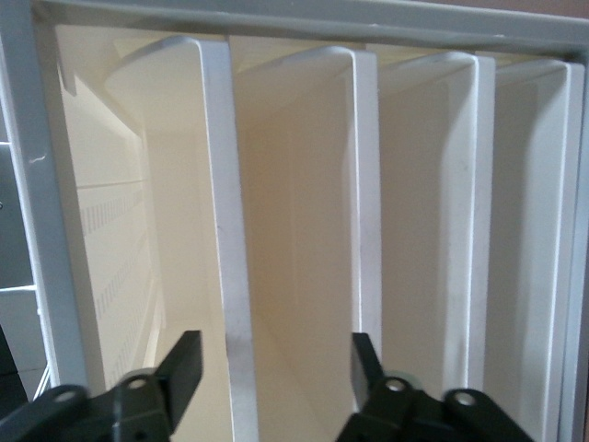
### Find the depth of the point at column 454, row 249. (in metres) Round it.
0.21 metres

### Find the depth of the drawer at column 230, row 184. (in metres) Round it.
0.14 metres

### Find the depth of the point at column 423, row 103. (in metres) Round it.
0.22 metres

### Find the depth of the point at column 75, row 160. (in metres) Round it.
0.15 metres

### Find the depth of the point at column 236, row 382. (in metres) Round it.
0.15 metres

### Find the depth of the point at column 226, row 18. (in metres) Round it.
0.14 metres

